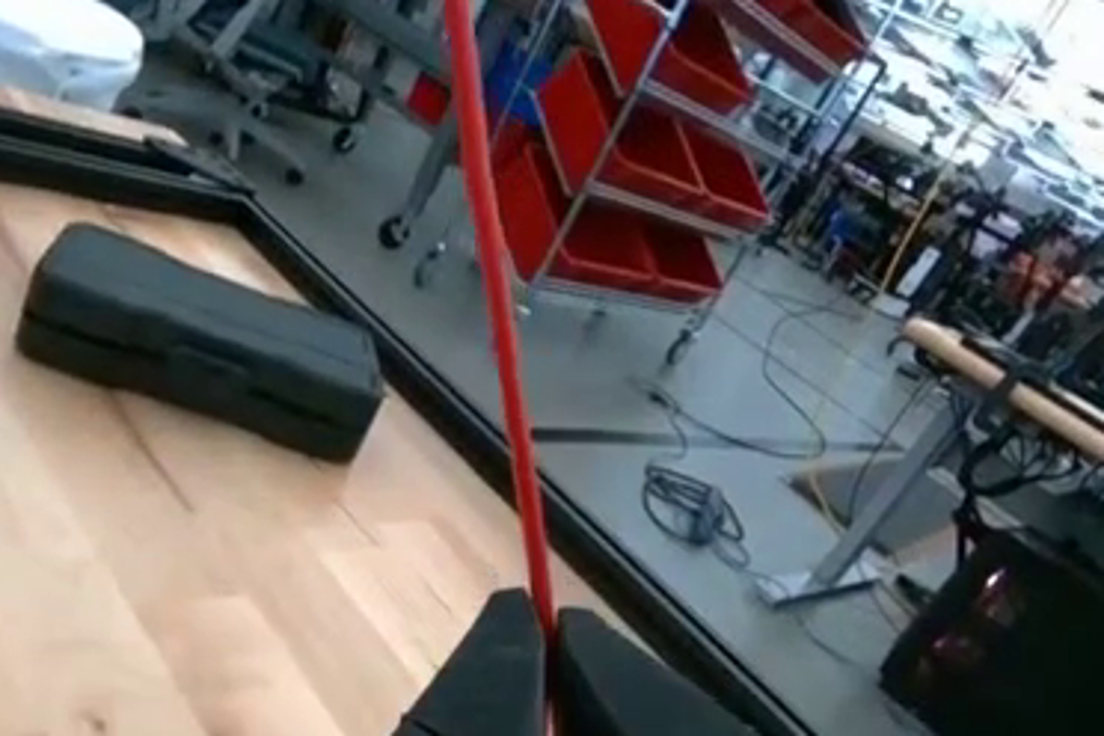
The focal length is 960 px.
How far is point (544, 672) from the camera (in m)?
0.088
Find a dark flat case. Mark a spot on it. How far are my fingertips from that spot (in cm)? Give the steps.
Where the fingertips would meet: pixel (549, 644), depth ≈ 10.9 cm
Dark flat case: pixel (200, 327), depth ≈ 41.3 cm
Ahead = object depth - fingertip depth = 41.3 - 10.9 = 30.4 cm
Right of the fingertips ≈ -12.0 cm
Down from the fingertips ≈ -8.4 cm
Straight-line distance = √(ahead² + right² + down²) = √(30.4² + (-12.0)² + (-8.4)²) = 33.7 cm
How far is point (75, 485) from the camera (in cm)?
35.1
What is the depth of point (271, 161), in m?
3.619
